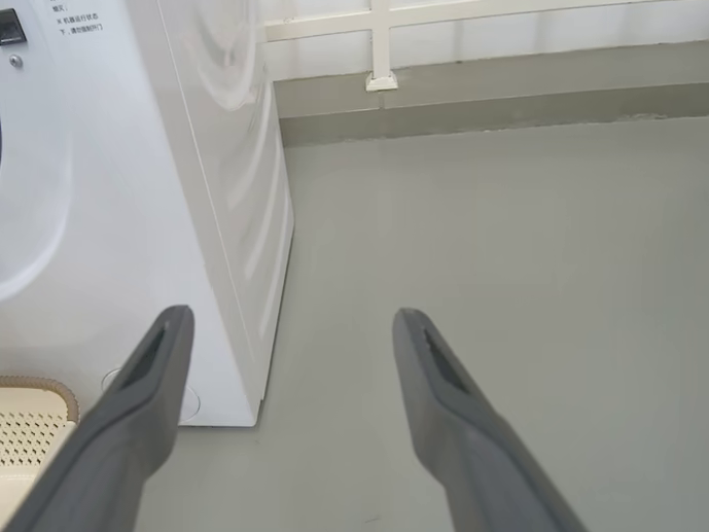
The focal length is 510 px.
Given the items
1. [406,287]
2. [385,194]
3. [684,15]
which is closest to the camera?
[406,287]

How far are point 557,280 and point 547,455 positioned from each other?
26.3 cm

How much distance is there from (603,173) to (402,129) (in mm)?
365

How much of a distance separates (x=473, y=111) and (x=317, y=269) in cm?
49.7

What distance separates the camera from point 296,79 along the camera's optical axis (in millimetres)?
1108

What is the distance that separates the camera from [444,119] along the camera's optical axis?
40.18 inches

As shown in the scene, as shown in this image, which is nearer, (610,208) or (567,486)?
(567,486)

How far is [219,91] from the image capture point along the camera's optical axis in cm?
43.4

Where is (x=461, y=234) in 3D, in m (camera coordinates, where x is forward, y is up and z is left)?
(0.798, 0.050, -0.162)

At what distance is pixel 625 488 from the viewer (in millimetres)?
484

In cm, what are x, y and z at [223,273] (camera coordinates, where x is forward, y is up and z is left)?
(44.0, -0.7, 11.7)

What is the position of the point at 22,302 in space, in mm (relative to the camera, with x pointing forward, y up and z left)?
(415, -34, 300)

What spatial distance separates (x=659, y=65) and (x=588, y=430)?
849 millimetres

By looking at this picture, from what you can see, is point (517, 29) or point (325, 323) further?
point (517, 29)

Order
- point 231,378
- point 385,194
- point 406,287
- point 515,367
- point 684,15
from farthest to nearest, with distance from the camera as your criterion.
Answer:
point 684,15 → point 385,194 → point 406,287 → point 515,367 → point 231,378

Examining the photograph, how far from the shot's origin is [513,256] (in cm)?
74.6

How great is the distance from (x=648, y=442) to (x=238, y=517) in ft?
1.291

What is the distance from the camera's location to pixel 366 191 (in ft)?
3.016

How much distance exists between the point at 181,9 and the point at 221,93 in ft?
0.330

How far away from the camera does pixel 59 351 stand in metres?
0.458

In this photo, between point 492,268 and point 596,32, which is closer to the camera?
point 492,268

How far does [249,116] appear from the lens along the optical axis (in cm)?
53.9

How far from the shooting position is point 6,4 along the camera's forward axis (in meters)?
0.274
